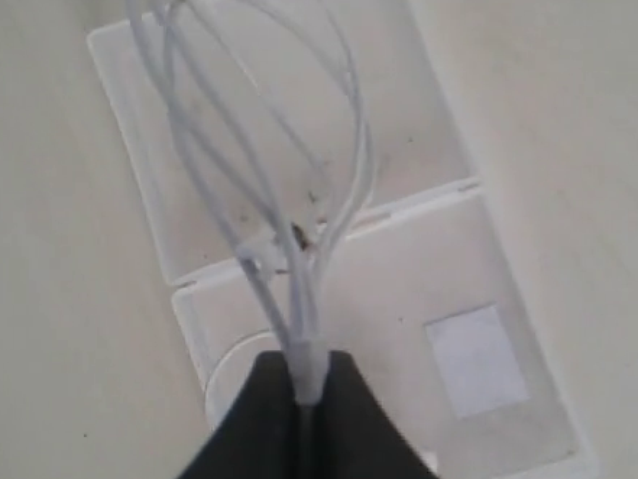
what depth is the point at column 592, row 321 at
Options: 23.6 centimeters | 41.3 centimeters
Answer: 23.6 centimeters
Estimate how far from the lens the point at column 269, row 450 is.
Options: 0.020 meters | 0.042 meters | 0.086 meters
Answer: 0.086 meters
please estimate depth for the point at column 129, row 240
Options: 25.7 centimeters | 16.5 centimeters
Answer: 25.7 centimeters
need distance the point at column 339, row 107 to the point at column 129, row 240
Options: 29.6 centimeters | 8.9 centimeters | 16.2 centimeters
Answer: 8.9 centimeters
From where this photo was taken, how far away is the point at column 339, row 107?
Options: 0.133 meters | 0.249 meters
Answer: 0.249 meters
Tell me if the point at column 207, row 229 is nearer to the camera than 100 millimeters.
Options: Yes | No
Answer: No
